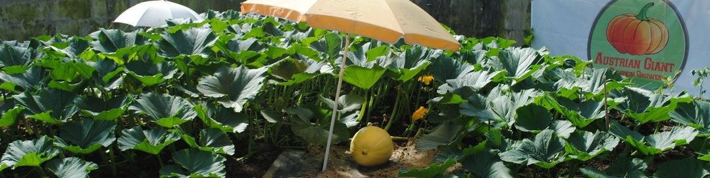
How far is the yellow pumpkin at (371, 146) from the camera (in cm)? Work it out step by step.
Endpoints: (349, 146), (394, 146)
Real size: about 19.5 cm
Apparent size = 394 - 349 = 45 px
Focal length: about 800 px
Distance from the camera = focal length * real size / apparent size = 800 * 19.5 / 45 = 346.7 cm
